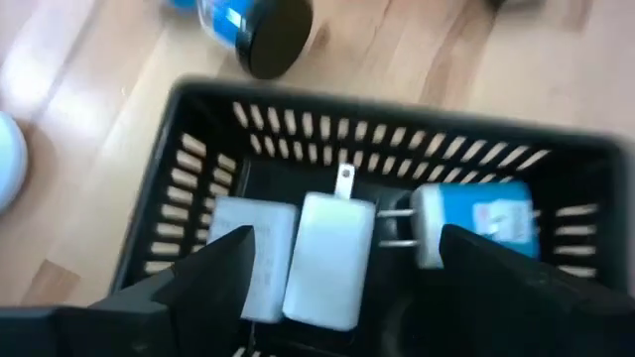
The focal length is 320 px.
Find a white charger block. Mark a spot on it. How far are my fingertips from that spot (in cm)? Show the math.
Where the fingertips would meet: at (350, 237), depth ~ 11.0 cm
White charger block: at (327, 274), depth ~ 11.2 cm
Forward = object depth - fingertip depth = 11.2 - 11.0 = 0.2 cm
Right of the fingertips ~ -0.7 cm
Down from the fingertips ~ 1.3 cm
Total distance = sqrt(forward**2 + right**2 + down**2) = sqrt(0.2**2 + (-0.7)**2 + 1.3**2) = 1.5 cm
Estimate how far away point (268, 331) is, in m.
0.145
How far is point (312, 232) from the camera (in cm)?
11.7
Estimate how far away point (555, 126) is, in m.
0.155
